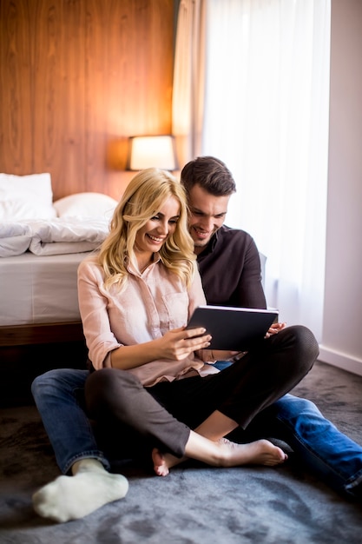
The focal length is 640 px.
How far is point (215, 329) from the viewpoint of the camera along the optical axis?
5.19 feet

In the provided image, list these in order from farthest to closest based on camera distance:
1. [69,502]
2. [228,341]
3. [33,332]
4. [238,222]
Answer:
[238,222]
[33,332]
[228,341]
[69,502]

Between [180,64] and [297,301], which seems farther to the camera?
[180,64]

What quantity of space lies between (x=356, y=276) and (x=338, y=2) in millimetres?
1196

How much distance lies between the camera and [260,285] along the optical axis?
203cm

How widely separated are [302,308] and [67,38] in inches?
94.2

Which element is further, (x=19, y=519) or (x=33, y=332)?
(x=33, y=332)

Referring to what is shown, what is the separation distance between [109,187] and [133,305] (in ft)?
9.01

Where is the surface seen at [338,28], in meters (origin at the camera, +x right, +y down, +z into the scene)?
(0.69, -1.06, 2.77)

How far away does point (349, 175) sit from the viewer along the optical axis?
277 cm

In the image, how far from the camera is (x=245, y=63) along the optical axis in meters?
3.61

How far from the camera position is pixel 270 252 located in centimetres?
340

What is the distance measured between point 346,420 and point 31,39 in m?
3.14

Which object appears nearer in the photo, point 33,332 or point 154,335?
point 154,335

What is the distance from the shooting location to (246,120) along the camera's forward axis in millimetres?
3559

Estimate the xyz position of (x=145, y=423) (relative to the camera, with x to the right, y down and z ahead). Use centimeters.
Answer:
(-8, 36, 151)

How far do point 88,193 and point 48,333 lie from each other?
2.00 m

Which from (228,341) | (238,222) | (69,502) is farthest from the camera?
(238,222)

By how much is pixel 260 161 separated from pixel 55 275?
5.33ft

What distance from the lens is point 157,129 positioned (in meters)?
4.50

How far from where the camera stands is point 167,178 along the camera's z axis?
1.75m

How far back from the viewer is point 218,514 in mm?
1463

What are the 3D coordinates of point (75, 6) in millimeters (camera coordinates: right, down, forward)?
(-687, -1721, 4137)
